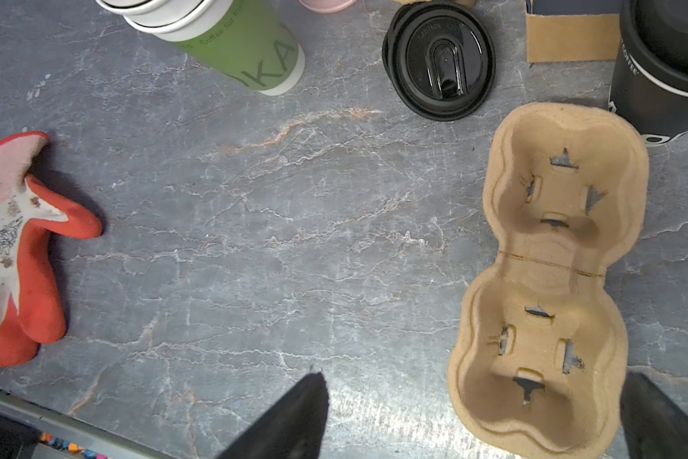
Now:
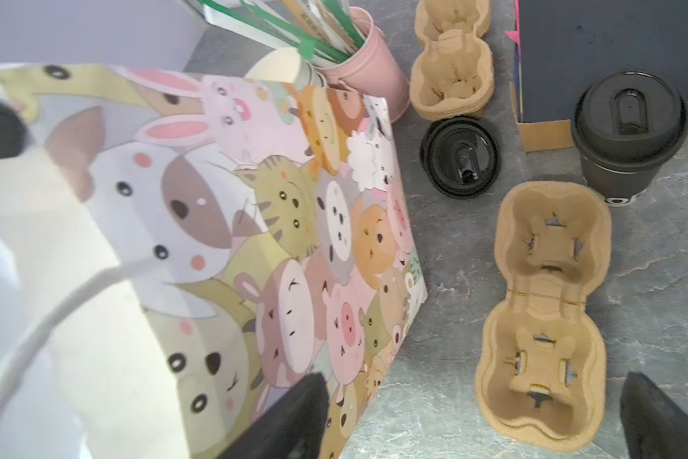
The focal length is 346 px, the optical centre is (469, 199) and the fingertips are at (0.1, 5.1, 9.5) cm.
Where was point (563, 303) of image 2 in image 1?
[574, 274]
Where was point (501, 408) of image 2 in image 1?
[481, 405]
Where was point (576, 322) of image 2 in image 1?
[590, 299]
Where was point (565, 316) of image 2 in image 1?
[575, 290]
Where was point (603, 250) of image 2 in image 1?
[634, 207]
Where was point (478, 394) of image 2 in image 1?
[451, 384]
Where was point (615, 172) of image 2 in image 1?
[680, 94]
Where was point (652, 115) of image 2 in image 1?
out of view
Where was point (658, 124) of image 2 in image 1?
out of view
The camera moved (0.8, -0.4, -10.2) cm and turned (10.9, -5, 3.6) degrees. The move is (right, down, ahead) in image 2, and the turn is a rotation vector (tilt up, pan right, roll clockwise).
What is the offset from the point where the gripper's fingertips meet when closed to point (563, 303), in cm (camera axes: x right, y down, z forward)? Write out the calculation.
In image 1: (574, 274)
Lens distortion: small
Without the rotation = (574, 274) rotated by (-10.9, 5, -3.6) degrees = (623, 342)
Parallax in x = 623 − 563 = 60 px
Pixels from centre = 623 − 469 = 154 px
Depth = (focal length × move right − pixels from centre × move ahead) ÷ parallax = (346 × 0.8 − 154 × (-10.2)) ÷ 60 = (276.8 − (-1570.8)) ÷ 60 = 1847.6 ÷ 60 = 30.8 cm
Right of the camera ≈ 8.4 cm
Down from the camera ≈ 8.6 cm
From the fingertips = (right, down, depth) − fingertips = (8.4, 8.6, 30.8) − (0.1, 5.1, 9.5) = (8.3, 3.5, 21.3) cm
Would closing now pinch that exact spot? no
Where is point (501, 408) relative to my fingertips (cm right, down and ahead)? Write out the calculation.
In image 1: (481, 405)
Lens distortion: small
Without the rotation = (481, 405) rotated by (-10.9, 5, -3.6) degrees = (533, 507)
Parallax in y = 507 − 408 = 99 px
Pixels from centre = 507 − 199 = 308 px
Depth = (focal length × move down − pixels from centre × move ahead) ÷ parallax = (346 × (-0.4) − 308 × (-10.2)) ÷ 99 = (-138.4 − (-3141.6)) ÷ 99 = 3003.2 ÷ 99 = 30.3 cm
Right of the camera ≈ 2.8 cm
Down from the camera ≈ 17.1 cm
From the fingertips = (right, down, depth) − fingertips = (2.8, 17.1, 30.3) − (0.1, 5.1, 9.5) = (2.7, 12.0, 20.8) cm
Would closing now pinch that exact spot? no
